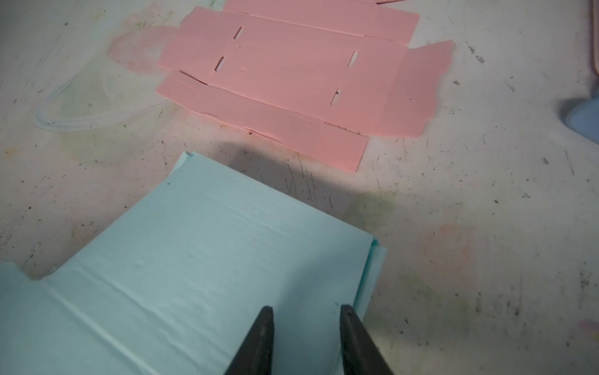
- Against the box at <211, 243>, is the flat pink cardboard blank at <292, 74> down or up in the picture?
= up
- Gripper needs to line up with the box at <211, 243>. Right or left?
= left
- So, is the flat pink cardboard blank at <292, 74> currently right of my fingers?
= no
